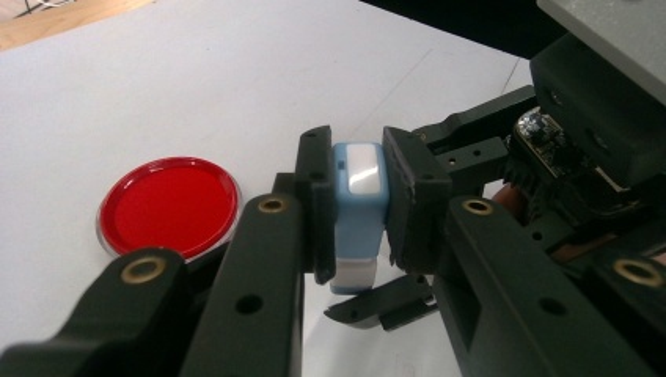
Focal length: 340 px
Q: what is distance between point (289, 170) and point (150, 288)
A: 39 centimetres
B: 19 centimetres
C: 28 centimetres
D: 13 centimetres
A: B
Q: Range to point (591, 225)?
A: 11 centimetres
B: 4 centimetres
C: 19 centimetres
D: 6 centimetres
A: A
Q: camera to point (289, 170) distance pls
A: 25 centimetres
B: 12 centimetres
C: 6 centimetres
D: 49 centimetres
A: A
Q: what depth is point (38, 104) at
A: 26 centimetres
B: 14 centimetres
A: A
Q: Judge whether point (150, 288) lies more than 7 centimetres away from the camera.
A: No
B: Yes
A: A
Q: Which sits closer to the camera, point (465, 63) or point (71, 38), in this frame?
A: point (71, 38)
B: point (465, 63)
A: A
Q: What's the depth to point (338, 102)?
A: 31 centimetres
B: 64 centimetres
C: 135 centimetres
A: A
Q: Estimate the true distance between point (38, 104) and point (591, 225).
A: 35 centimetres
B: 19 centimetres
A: A
